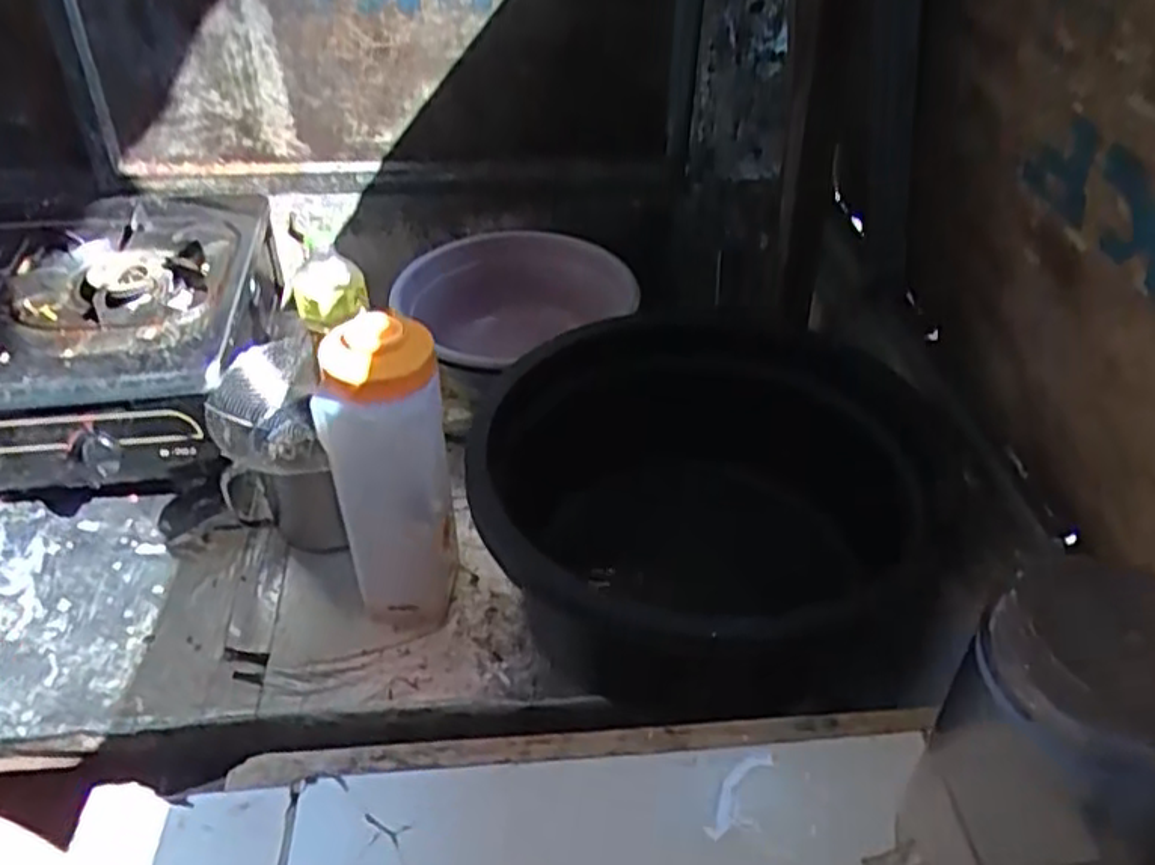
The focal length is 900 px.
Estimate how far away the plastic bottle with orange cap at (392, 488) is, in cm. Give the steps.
Edges: (370, 309), (402, 628)
Physical size ≈ 29.6 cm
Size in the image = √((402 - 370)² + (628 - 309)²) = 321 px
Depth = focal length · physical size / size in the image = 900 · 29.6 / 321 = 83.0 cm
